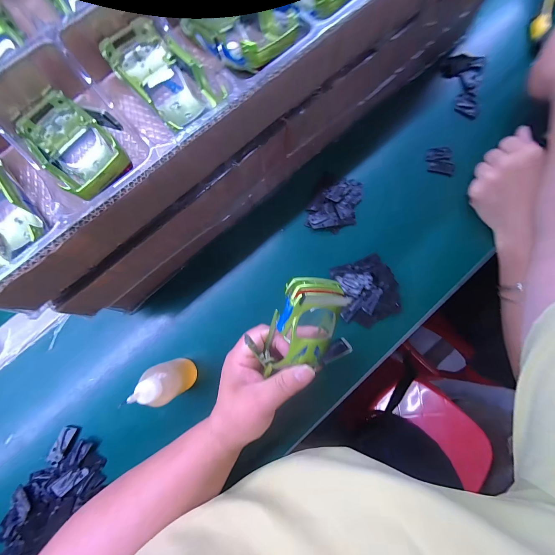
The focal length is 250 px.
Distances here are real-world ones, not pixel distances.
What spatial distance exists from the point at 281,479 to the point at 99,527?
16.6 cm

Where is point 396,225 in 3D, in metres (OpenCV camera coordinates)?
(0.160, -0.069, 0.342)

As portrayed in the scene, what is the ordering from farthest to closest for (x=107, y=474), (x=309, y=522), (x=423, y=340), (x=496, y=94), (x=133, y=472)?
(x=423, y=340) → (x=496, y=94) → (x=107, y=474) → (x=133, y=472) → (x=309, y=522)

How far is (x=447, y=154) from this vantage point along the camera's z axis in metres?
0.348

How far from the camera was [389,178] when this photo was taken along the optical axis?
0.347 m

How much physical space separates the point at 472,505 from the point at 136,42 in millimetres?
436

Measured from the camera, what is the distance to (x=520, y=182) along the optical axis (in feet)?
0.905

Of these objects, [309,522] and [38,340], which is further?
[38,340]

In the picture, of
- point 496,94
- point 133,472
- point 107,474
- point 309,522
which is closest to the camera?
point 309,522

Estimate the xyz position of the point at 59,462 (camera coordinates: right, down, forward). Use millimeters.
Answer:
(-246, 208, 287)

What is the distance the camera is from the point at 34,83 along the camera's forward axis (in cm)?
22.3

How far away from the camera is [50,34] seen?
0.205m

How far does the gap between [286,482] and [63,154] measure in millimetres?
368

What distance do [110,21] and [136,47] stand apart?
0.073ft

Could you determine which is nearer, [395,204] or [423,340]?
[395,204]

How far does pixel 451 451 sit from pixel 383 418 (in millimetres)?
157

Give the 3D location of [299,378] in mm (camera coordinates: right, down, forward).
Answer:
(20, 89, 225)

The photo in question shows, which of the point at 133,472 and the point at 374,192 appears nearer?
the point at 133,472

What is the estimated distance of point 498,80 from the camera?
355 millimetres

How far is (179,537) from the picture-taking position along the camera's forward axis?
0.209 meters

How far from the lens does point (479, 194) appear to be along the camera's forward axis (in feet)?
1.030

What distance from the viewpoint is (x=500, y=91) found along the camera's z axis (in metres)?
0.350

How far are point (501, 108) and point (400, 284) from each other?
27.6 centimetres
